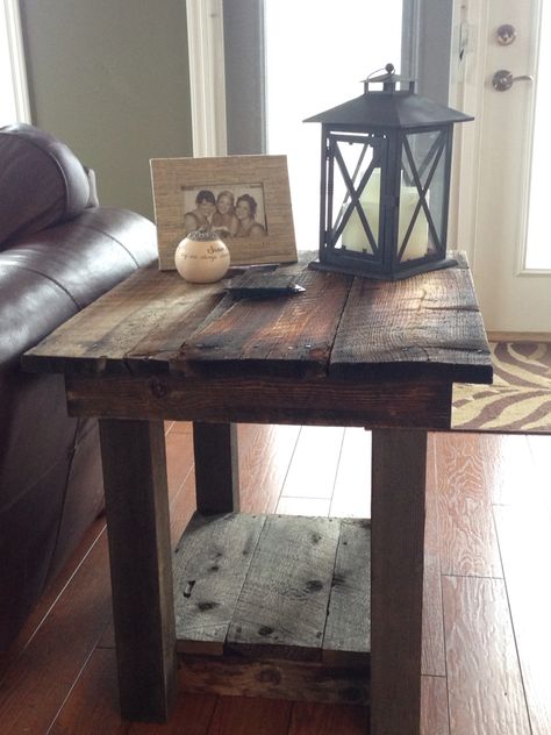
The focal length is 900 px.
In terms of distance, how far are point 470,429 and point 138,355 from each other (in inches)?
62.1

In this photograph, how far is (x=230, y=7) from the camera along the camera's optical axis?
125 inches

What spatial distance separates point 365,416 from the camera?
118cm

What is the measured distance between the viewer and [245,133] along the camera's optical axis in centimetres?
330

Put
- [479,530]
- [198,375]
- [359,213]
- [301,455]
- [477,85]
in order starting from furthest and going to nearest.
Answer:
[477,85], [301,455], [479,530], [359,213], [198,375]

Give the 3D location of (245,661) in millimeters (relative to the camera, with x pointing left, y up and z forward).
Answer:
(49, -481, 1469)

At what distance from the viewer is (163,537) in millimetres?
1388

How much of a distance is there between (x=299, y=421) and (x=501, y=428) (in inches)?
59.5

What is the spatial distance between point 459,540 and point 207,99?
1924 millimetres

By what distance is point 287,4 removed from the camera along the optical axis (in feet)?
10.5

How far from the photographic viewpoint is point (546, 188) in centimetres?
324

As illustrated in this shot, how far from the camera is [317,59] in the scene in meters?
3.22

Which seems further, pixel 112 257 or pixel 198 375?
pixel 112 257

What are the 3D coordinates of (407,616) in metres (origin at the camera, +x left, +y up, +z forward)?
(-0.19, -0.36, 1.30)

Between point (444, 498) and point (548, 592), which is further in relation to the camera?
point (444, 498)

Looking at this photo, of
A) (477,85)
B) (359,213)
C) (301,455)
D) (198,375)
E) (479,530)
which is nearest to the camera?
(198,375)

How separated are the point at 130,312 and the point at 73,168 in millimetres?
613

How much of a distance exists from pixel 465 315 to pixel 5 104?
257cm

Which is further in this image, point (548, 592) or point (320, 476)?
point (320, 476)

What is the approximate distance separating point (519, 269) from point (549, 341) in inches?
11.7

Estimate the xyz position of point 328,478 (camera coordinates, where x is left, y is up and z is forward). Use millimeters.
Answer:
(-137, -288, 2320)

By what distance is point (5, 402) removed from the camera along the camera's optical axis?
52.0 inches

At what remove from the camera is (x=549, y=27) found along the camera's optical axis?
309 cm
